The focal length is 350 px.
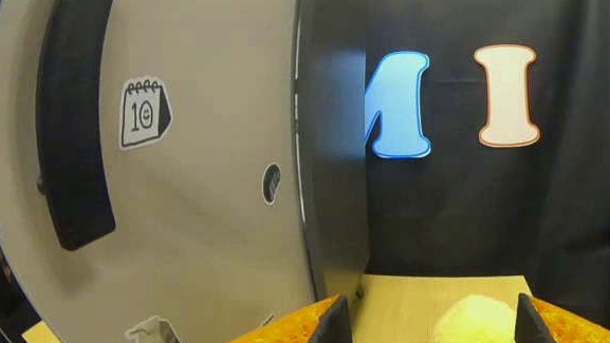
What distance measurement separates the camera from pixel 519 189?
0.731 m

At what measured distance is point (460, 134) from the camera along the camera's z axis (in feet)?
2.559

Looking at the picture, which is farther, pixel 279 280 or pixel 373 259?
pixel 373 259

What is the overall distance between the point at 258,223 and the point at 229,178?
6.4cm

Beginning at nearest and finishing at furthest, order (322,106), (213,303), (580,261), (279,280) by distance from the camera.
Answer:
(213,303) → (279,280) → (322,106) → (580,261)

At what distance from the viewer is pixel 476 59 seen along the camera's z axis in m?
0.751

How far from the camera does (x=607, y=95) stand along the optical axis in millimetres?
563

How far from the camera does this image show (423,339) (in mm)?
506

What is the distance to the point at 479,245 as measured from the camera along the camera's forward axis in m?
0.785

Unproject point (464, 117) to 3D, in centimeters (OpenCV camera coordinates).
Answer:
(39.6, -15.7, 77.3)

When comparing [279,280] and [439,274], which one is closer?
[279,280]

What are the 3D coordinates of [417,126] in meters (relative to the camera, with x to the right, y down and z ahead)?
(0.275, -0.129, 0.799)

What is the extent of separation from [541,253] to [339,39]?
2.572 feet

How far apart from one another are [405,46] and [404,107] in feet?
0.629

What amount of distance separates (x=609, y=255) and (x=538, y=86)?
0.553 m

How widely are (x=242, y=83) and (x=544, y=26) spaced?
0.858 meters

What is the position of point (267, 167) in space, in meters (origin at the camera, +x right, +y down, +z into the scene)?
(-0.037, -0.004, 0.336)

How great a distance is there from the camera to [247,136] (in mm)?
299

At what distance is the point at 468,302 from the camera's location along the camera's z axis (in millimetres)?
431

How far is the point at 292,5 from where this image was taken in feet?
1.135

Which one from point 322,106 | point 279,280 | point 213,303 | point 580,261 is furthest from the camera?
point 580,261

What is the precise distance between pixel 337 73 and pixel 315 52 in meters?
0.105

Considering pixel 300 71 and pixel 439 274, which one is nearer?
pixel 300 71
